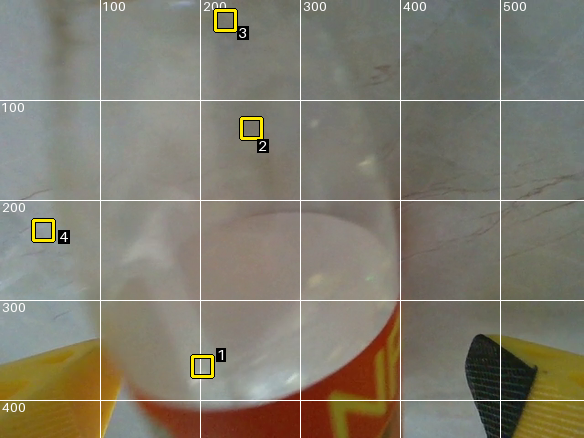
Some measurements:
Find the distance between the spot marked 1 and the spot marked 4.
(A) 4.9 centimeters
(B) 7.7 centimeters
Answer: (B)
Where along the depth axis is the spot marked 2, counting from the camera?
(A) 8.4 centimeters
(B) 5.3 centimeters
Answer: (A)
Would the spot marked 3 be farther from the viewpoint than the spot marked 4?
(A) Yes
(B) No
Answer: (B)
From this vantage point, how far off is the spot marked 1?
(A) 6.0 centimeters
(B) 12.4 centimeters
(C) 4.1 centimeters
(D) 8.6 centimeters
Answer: (B)
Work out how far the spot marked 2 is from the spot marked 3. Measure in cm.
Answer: 2.3 centimeters
